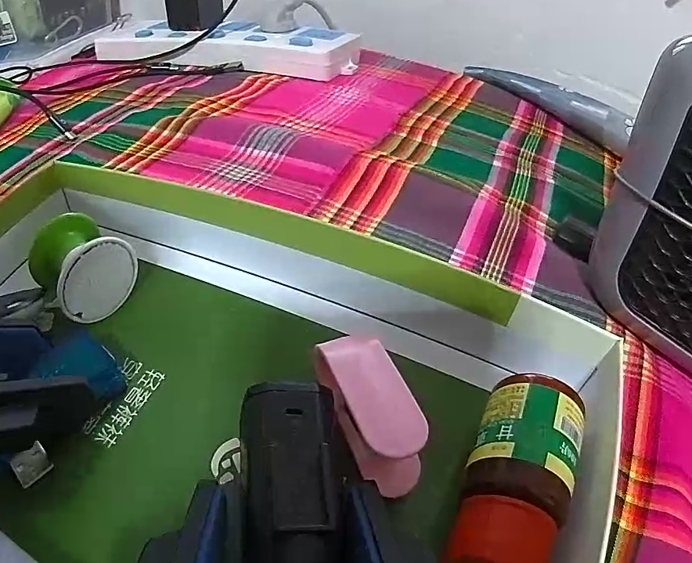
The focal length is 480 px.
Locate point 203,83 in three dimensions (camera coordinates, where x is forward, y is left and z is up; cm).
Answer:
(34.1, 10.3, 15.8)

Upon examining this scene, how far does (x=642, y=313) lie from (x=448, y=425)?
0.098m

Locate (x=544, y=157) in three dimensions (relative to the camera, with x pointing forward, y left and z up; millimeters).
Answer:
(300, -134, 87)

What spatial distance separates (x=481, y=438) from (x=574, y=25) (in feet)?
1.608

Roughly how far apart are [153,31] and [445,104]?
0.280 metres

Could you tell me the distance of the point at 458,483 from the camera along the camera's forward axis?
0.131 m

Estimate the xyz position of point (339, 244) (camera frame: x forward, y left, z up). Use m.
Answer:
(0.159, 0.002, 0.012)

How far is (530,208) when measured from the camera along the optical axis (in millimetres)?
247

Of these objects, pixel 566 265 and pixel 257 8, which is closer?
pixel 566 265

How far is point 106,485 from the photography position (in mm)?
119

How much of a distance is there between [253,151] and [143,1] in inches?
19.89

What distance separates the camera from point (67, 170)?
185mm

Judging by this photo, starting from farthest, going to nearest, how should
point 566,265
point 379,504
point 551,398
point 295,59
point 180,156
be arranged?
point 295,59 → point 180,156 → point 566,265 → point 551,398 → point 379,504

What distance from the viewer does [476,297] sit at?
0.150 metres

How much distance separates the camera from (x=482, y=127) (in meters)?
0.321

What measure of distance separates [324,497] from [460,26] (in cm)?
52.0

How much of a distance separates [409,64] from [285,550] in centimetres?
41.0

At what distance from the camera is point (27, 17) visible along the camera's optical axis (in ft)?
1.415

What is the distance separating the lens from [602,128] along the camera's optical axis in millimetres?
317

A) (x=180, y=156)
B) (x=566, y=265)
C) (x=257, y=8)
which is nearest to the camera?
(x=566, y=265)

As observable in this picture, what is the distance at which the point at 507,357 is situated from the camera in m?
0.157

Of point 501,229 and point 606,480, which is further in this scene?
point 501,229
